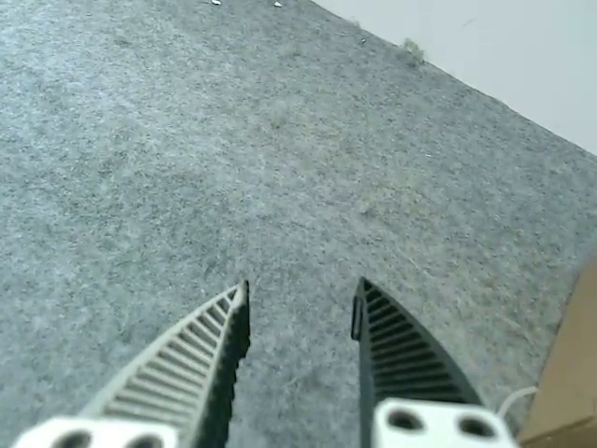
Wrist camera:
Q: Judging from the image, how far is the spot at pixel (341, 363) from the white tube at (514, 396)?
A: 0.09 metres
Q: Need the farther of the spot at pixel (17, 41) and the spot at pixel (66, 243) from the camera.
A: The spot at pixel (17, 41)
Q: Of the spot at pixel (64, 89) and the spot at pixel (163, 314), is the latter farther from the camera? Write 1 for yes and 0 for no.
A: 0
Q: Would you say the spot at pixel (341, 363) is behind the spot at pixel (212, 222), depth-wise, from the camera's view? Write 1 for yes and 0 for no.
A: 0
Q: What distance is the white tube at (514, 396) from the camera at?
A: 0.21 metres
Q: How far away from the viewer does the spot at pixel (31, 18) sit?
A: 0.30 metres
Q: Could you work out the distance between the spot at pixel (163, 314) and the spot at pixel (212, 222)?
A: 0.06 metres
